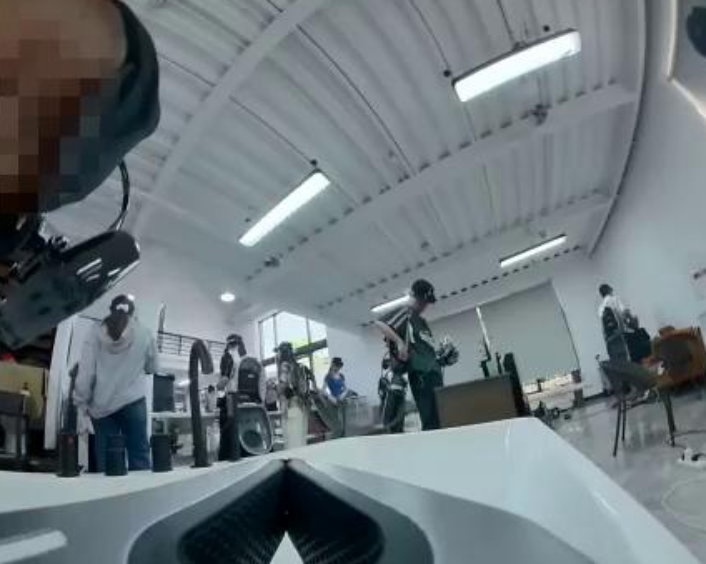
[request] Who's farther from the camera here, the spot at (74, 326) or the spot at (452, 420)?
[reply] The farther one is the spot at (74, 326).
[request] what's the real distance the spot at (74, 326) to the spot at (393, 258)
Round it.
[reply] Straight line: 17 feet.
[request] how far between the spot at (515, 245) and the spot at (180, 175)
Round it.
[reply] roughly 15 feet
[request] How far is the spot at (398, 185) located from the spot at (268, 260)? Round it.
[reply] Somewhere around 6 feet.
